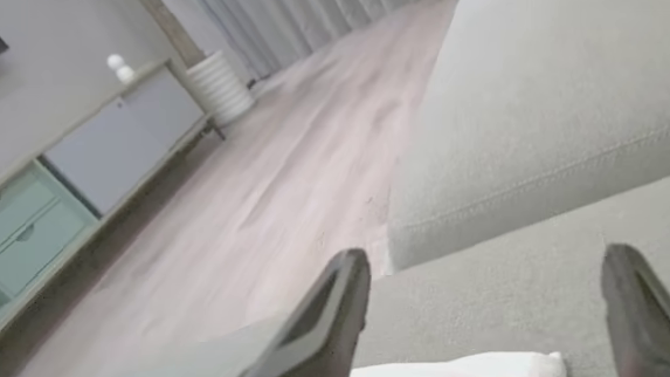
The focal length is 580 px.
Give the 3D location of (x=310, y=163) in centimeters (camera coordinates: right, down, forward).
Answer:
(-7.9, -8.8, 215.9)

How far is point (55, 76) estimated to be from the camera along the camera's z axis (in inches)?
121.81

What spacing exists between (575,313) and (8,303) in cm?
225.4

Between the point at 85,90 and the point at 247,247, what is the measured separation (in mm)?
1750

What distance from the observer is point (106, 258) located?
2724 mm

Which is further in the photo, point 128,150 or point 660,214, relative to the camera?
point 128,150

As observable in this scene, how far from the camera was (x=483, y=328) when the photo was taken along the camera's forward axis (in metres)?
0.346

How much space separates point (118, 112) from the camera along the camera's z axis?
111.15 inches

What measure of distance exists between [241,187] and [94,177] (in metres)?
0.621

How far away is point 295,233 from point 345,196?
0.585 ft

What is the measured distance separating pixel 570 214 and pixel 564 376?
171 mm

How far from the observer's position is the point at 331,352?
8.8 centimetres

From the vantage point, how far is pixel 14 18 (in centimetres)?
302.8

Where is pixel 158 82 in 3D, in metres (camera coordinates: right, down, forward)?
(-0.822, -0.504, 3.088)

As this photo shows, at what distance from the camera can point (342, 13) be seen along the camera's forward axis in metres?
3.875

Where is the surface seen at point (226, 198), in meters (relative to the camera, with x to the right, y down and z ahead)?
(-0.405, 0.043, 2.404)

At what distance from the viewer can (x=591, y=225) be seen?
0.377 m

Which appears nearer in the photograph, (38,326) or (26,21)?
(38,326)

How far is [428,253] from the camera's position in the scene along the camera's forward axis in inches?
24.07

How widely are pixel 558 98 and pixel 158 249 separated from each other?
2004 millimetres

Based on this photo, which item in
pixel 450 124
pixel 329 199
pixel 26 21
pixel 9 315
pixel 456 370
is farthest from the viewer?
pixel 26 21

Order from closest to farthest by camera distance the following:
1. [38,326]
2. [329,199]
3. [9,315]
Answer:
[329,199]
[9,315]
[38,326]

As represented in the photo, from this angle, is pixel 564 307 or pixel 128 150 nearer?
pixel 564 307
